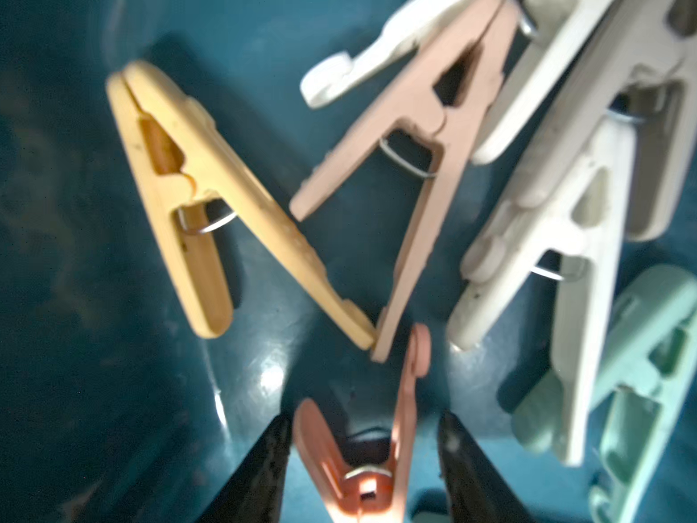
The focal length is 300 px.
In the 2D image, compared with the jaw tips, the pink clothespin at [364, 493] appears lower.
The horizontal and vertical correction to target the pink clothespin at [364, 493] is 0.002 metres to the right and 0.010 metres down.
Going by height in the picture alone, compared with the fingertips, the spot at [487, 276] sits higher.
